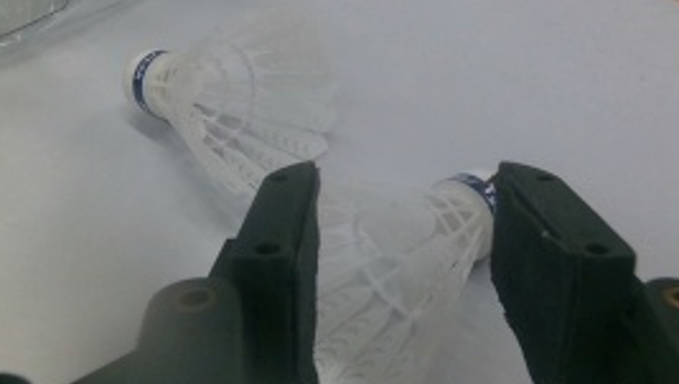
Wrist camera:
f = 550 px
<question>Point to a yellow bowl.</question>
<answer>I can't find the yellow bowl in this picture.</answer>
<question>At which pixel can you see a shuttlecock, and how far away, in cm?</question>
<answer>x=392, y=275, 16.9 centimetres</answer>
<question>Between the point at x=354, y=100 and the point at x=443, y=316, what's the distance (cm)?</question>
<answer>10.1 centimetres</answer>
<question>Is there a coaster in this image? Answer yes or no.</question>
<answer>no</answer>
